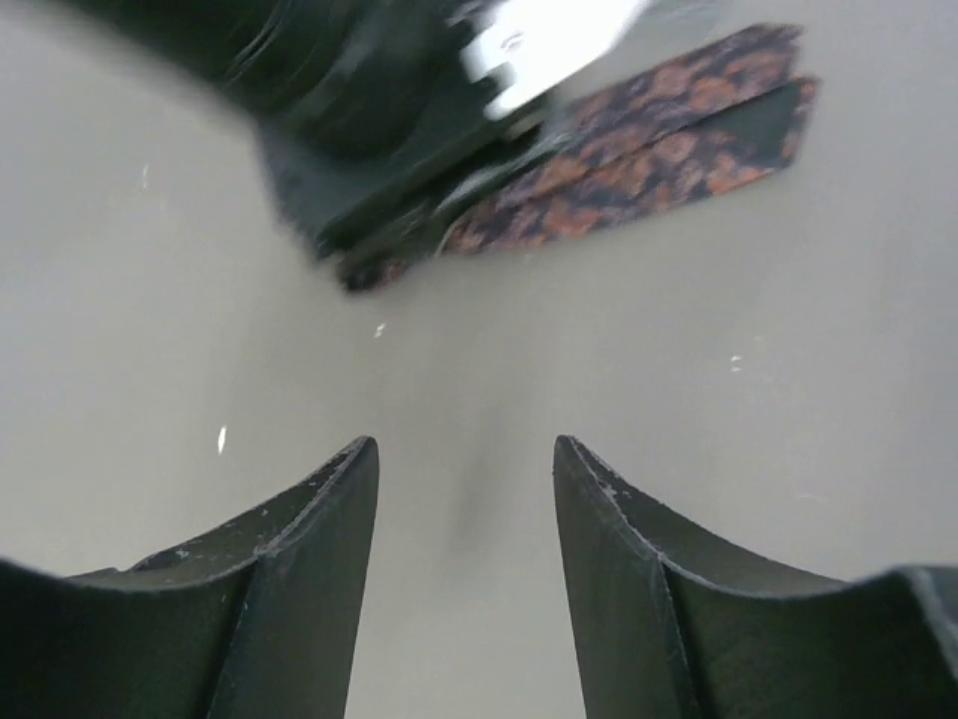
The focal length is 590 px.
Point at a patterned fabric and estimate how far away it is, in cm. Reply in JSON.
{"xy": [707, 123], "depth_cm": 29.4}
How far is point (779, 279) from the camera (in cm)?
28.0
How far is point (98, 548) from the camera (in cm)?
26.5
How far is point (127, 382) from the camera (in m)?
0.278
